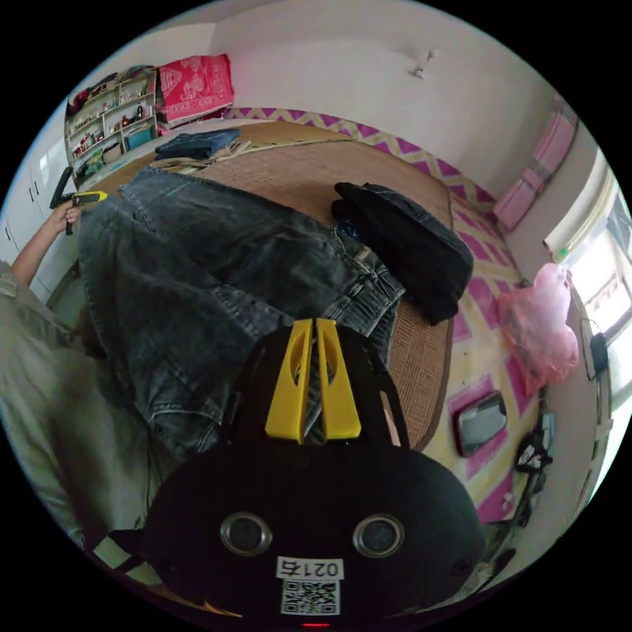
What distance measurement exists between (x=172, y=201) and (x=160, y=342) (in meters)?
0.51

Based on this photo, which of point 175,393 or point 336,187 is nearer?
point 175,393

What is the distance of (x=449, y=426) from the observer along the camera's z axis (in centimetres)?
29.3

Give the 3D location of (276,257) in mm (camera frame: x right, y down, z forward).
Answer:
(-82, -126, 350)

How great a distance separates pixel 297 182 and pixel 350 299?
55.0 centimetres

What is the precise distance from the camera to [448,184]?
1296 millimetres

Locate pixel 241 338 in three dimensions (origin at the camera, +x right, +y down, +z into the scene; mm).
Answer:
(-113, 24, 263)

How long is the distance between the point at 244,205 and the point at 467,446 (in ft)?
2.65

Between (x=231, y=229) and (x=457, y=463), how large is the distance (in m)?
0.74

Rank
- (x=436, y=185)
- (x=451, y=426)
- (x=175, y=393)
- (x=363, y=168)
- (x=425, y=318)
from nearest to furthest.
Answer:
(x=175, y=393) < (x=451, y=426) < (x=425, y=318) < (x=363, y=168) < (x=436, y=185)

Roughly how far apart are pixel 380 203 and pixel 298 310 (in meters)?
0.37

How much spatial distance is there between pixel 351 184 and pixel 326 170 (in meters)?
0.39

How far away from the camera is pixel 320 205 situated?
1.709ft

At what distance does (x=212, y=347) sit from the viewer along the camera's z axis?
25.7 cm

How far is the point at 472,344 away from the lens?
1.326 feet

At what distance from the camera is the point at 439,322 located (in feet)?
1.31

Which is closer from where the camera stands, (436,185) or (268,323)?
(268,323)

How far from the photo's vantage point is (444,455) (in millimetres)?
263

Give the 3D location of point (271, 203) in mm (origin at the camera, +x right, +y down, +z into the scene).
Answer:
(-134, -341, 467)

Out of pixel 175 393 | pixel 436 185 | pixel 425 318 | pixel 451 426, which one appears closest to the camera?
pixel 175 393

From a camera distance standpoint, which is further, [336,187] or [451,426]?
[336,187]

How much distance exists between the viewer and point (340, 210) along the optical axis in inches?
17.90

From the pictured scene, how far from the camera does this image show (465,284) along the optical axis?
36.5 centimetres
